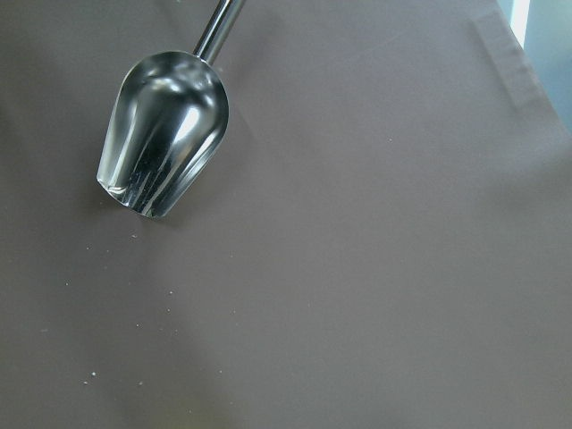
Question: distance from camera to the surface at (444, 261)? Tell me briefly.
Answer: The surface at (444, 261) sits about 15.6 in away.

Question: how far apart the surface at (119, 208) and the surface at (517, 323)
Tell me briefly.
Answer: ~15.5 in

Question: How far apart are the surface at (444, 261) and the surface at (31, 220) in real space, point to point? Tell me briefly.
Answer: Looks like 15.3 in.

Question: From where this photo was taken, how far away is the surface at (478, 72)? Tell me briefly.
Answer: Somewhere near 15.8 in.

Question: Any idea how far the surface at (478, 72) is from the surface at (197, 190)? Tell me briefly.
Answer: roughly 11.5 in

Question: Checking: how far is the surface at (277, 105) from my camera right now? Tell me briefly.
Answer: Approximately 15.5 in.

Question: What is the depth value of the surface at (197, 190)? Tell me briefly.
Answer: 15.3 in from the camera.

